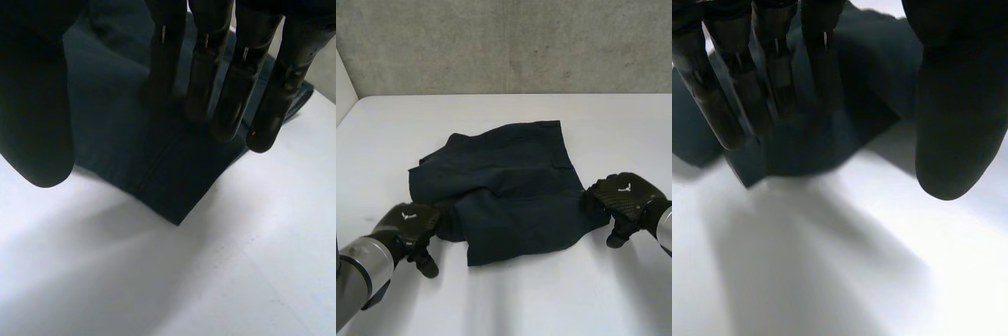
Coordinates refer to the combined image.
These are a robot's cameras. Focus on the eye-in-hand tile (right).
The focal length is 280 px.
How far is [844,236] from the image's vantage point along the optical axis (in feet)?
1.017

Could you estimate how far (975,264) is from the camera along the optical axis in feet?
0.948

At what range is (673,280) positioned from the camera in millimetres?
274

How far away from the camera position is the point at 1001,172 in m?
0.366

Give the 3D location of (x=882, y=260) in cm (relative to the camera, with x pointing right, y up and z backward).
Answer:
(4.4, -9.8, -29.2)

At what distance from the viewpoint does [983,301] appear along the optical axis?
0.876 ft

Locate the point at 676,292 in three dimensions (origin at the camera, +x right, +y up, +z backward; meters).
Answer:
(-0.168, -0.128, -0.267)

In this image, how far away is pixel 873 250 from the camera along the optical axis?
299 millimetres

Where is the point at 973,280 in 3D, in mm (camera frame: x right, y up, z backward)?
(131, -111, -279)

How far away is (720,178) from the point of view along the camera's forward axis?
0.361 m

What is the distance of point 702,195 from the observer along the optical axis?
0.342 meters

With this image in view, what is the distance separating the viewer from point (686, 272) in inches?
11.02
